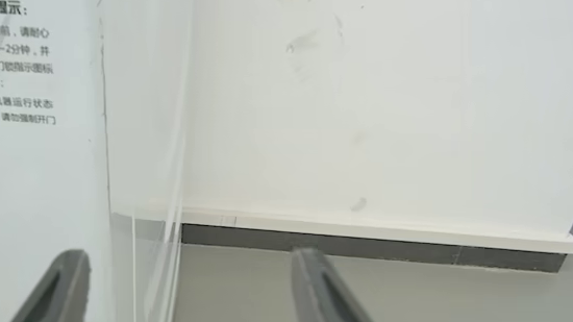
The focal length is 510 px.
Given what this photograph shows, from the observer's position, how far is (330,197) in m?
0.931

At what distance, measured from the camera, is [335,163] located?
2.964 feet

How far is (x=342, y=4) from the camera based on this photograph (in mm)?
805

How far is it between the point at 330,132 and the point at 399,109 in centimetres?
10.8

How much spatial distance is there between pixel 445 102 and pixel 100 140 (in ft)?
2.430

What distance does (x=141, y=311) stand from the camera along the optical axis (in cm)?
34.2

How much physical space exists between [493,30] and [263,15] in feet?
1.083

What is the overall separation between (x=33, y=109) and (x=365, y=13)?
2.215 feet

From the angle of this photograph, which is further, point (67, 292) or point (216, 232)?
point (216, 232)

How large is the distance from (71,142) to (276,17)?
635mm

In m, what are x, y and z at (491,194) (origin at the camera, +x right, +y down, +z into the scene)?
(0.337, 0.060, 0.946)

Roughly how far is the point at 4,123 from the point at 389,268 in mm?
842

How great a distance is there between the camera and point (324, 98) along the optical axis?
2.812ft

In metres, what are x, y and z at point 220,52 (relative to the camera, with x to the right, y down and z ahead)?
(-0.103, -0.165, 0.815)

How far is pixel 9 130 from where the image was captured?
200mm

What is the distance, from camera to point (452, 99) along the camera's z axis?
0.872 meters

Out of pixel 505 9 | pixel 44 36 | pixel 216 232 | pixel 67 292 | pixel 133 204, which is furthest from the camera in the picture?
pixel 216 232

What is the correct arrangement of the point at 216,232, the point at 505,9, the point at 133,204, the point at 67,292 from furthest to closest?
the point at 216,232 > the point at 505,9 > the point at 133,204 > the point at 67,292

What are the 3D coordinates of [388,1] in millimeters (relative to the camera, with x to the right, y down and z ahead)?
(137, -222, 808)

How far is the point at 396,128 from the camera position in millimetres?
885

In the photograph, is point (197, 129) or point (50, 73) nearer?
point (50, 73)

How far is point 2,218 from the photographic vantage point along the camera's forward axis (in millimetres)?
217

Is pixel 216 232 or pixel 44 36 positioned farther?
pixel 216 232
